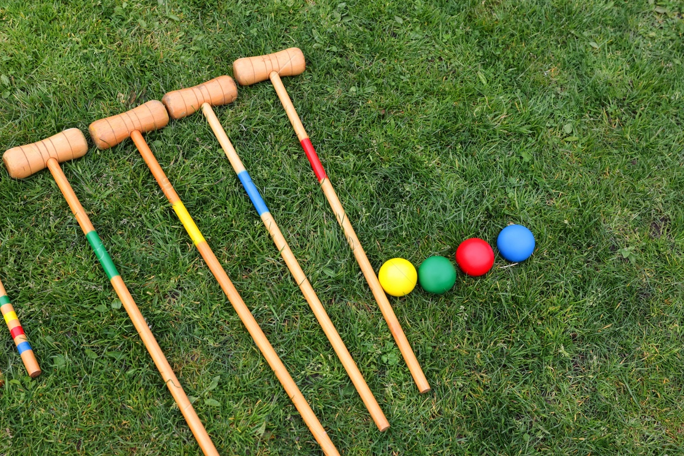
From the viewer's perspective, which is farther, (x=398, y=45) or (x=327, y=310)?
(x=398, y=45)

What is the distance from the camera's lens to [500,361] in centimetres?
301

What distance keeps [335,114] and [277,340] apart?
50.9 inches

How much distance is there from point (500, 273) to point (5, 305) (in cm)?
230

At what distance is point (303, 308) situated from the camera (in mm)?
3038

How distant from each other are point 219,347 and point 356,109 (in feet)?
4.90

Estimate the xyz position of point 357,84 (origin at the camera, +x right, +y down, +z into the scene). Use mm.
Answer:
(92, -815, 3620)

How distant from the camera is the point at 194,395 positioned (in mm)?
2841

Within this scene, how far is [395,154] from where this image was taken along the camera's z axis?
3.43 m

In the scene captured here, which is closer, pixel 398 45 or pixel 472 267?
pixel 472 267

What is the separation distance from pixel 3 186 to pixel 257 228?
1233mm

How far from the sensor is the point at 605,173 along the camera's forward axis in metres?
3.49

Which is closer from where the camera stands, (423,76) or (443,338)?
(443,338)

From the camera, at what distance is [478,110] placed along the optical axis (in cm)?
357

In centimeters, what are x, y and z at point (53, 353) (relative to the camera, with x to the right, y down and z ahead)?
(-127, 56, 285)

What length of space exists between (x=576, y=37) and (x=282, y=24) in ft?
5.88

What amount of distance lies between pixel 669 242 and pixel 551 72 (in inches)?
47.0

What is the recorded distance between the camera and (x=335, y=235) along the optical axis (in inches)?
125

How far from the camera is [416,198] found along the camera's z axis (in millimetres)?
3336

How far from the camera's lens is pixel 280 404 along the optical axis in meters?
2.86

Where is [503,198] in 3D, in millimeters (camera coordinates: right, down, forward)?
(865, -158, 3376)
